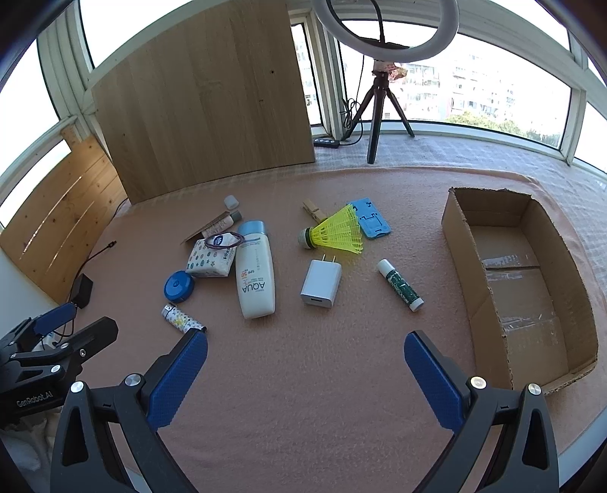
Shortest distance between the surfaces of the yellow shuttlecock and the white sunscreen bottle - 1.5 inches
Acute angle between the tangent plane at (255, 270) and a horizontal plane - 7 deg
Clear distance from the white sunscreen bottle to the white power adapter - 1.2 inches
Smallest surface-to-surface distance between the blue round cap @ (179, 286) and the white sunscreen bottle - 3.0 inches
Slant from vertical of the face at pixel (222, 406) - 90 deg
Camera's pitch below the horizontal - 47 deg
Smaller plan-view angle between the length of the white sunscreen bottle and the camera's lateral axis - 81 deg
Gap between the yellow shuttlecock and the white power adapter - 0.7 inches
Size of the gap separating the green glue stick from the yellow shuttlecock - 1.1 inches
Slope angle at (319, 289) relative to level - 1 deg
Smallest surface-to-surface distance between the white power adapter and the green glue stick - 1.8 inches
